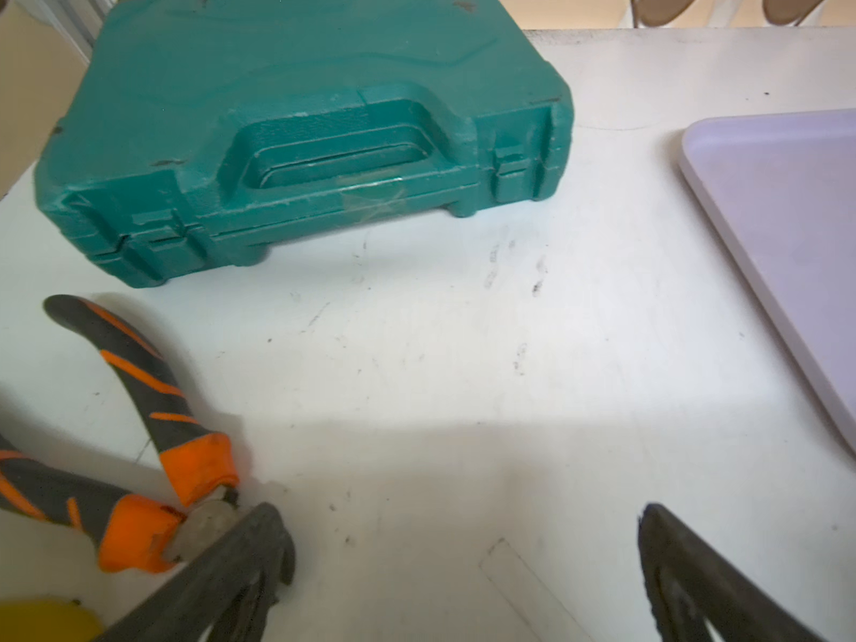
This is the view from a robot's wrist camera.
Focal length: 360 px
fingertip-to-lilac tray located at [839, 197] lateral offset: 227 millimeters right
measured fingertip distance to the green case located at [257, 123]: 182 millimeters
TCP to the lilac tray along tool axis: 160 millimeters
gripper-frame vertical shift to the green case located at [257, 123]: 89 millimeters up
